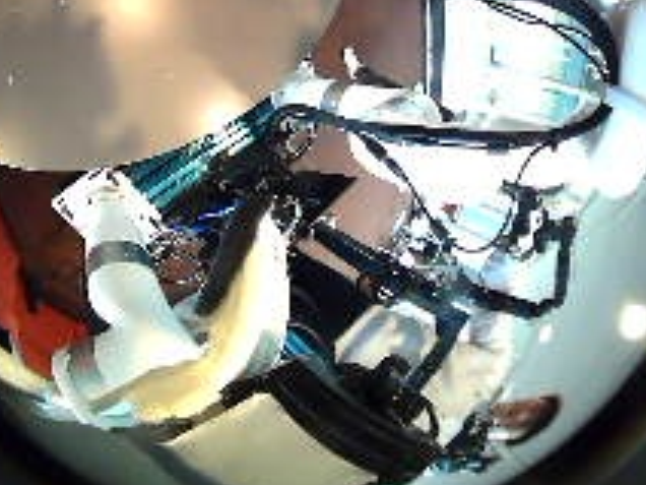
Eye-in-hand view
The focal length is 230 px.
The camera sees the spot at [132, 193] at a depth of 31.7 cm.
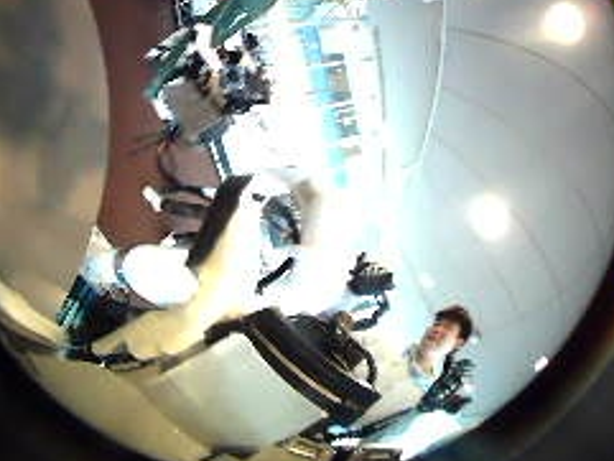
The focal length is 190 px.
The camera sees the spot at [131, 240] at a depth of 116.5 cm.
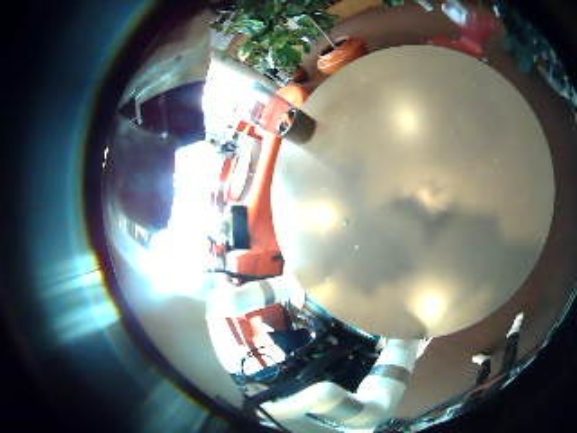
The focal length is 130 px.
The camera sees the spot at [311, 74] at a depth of 229.0 cm.
